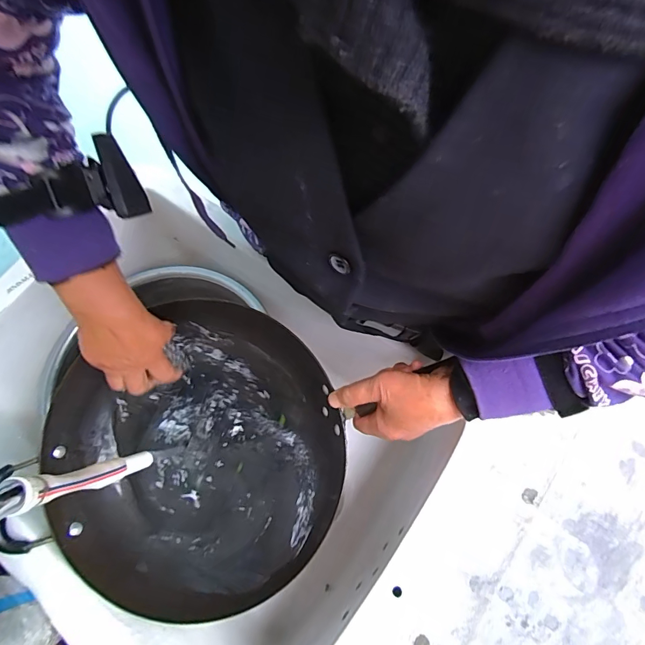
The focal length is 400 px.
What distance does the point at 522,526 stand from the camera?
17.40 inches

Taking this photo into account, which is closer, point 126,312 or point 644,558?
point 126,312

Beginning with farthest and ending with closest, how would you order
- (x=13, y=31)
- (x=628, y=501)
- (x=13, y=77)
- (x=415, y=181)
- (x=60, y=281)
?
1. (x=628, y=501)
2. (x=60, y=281)
3. (x=13, y=77)
4. (x=13, y=31)
5. (x=415, y=181)

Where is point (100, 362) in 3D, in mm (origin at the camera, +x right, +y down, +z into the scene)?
(-220, 39, 400)

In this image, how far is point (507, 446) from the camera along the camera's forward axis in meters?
0.480

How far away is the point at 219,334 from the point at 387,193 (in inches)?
14.91

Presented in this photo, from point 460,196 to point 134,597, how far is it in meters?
0.504

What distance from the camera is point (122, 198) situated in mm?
350

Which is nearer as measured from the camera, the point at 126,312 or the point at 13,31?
the point at 13,31

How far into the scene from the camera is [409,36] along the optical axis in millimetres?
103

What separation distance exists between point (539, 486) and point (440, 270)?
1.292ft

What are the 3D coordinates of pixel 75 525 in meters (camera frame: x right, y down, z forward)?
(-0.265, 0.218, 0.433)

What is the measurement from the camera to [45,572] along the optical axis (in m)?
0.410

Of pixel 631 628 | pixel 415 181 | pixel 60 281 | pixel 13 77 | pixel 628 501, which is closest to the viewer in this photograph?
pixel 415 181

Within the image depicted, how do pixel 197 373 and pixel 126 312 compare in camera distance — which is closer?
pixel 126 312

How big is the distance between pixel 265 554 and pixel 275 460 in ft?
0.314

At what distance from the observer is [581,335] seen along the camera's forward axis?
0.151m

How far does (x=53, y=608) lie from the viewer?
0.396 metres

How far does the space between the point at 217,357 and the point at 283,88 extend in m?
0.388

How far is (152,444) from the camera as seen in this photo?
0.471 m

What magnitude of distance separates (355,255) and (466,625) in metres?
0.416

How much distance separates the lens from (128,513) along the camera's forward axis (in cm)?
47.7

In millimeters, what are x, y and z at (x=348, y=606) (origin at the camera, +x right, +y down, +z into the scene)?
(26, 278, 394)
